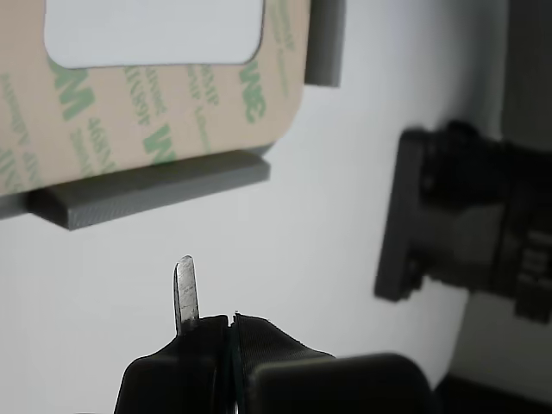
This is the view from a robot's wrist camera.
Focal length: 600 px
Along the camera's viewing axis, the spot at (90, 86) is 0.16 m out.
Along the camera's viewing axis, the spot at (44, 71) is 0.14 m out.
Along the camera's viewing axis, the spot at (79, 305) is 0.19 m out.
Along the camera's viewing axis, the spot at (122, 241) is 0.20 m out.
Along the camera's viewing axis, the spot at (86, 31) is 0.15 m out.
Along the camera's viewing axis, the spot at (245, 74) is 0.22 m out.
